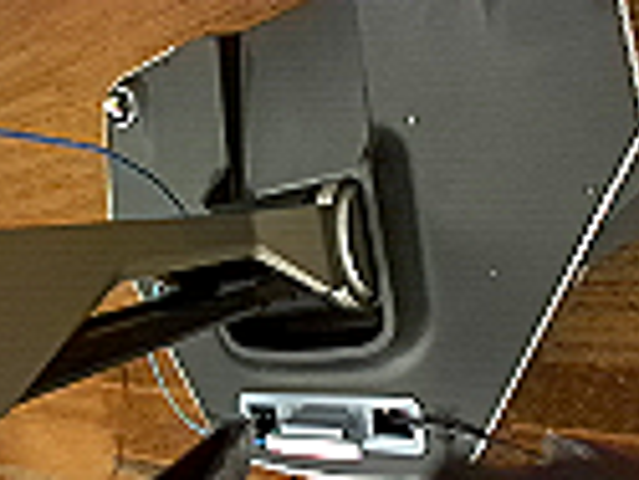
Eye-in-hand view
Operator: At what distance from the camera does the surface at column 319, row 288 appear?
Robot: Roughly 37.4cm.
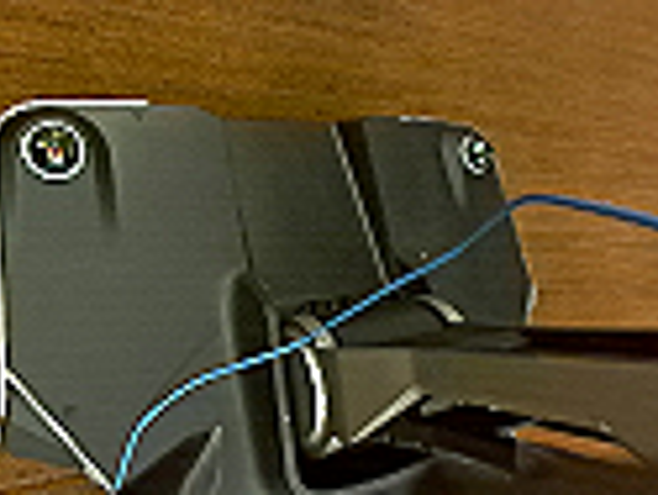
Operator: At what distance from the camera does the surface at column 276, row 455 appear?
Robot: Roughly 43.1cm.
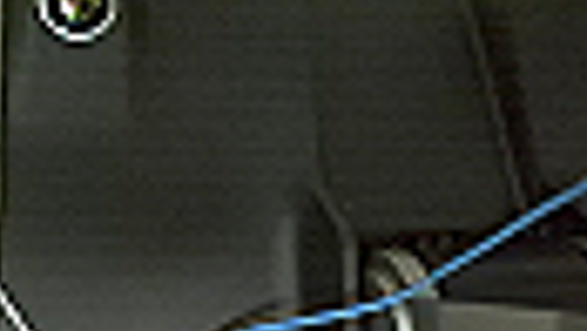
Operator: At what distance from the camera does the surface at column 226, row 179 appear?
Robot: Roughly 43.3cm.
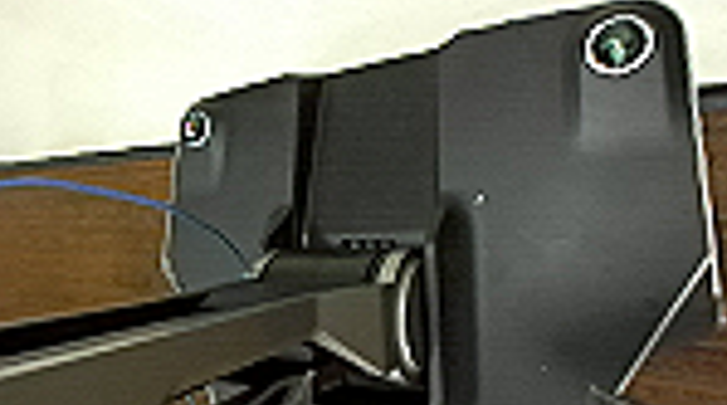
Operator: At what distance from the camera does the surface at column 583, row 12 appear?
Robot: Roughly 41.7cm.
